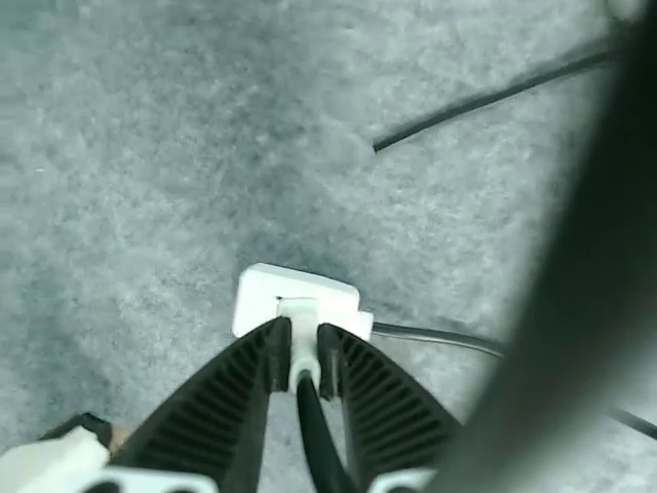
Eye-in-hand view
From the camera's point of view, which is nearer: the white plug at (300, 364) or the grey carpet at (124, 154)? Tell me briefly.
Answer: the white plug
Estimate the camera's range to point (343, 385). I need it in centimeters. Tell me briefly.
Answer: I'd estimate 10.5 centimeters.
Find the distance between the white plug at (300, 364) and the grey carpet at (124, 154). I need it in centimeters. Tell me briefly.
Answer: Close to 13.8 centimeters.
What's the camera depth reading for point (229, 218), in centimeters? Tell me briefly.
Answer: The camera is 20.3 centimeters from point (229, 218).
